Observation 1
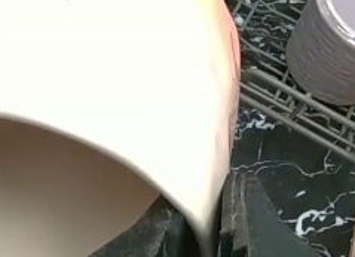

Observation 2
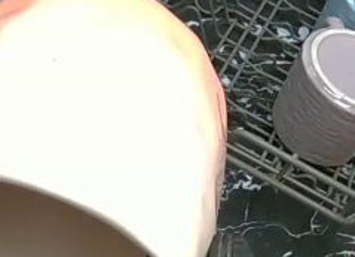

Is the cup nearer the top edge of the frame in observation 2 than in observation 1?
No

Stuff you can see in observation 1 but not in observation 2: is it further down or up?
Down

